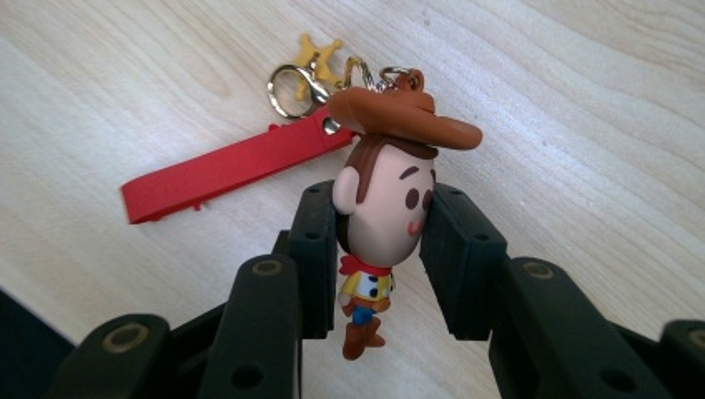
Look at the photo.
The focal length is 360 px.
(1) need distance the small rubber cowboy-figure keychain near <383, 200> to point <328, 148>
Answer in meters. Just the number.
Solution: 0.069
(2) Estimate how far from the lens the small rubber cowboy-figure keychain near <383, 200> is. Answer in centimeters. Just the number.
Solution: 9.0
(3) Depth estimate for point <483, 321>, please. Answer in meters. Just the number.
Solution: 0.079
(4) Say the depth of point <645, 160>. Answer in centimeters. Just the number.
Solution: 16.1
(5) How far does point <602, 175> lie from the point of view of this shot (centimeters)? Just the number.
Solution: 16.1
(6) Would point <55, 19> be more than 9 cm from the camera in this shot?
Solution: yep
